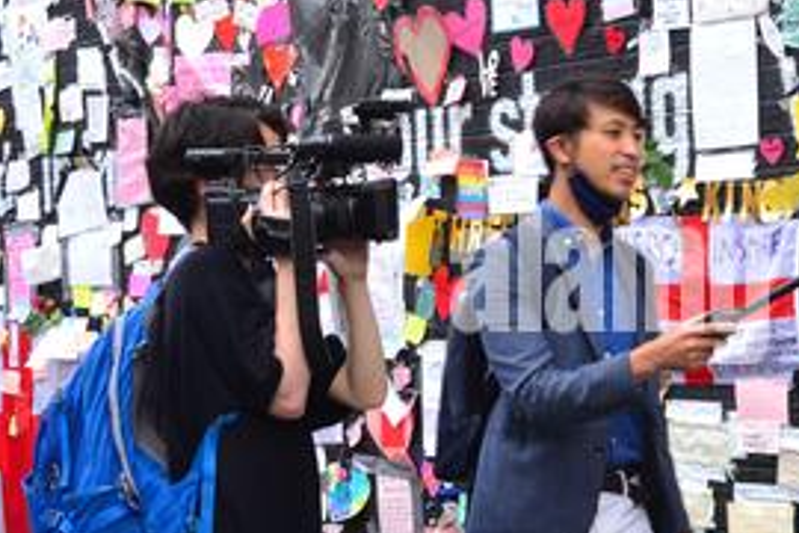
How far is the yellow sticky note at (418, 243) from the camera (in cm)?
546.5
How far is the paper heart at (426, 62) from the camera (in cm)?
543.8
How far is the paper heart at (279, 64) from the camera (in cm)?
593.0
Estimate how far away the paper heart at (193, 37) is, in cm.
632.4
